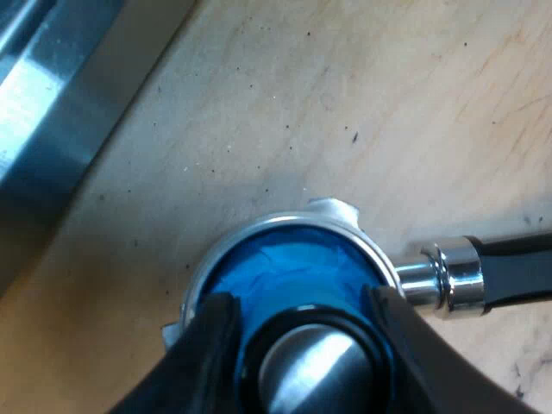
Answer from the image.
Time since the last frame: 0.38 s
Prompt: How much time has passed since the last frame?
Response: 0.38 s

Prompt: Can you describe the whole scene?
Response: A metal portafilter with a black handle sits on a light wood-toned surface scattered with small dark specks. Something blue fills its round opening, and a round metal-topped object is held between dark gripper fingers over it. Part of a shiny metal object is visible at the upper left.

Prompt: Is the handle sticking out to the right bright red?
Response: No, the handle is black.

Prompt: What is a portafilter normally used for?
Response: Holding ground coffee for brewing espresso.

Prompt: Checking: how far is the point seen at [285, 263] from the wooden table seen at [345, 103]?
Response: approx 6.3 centimetres

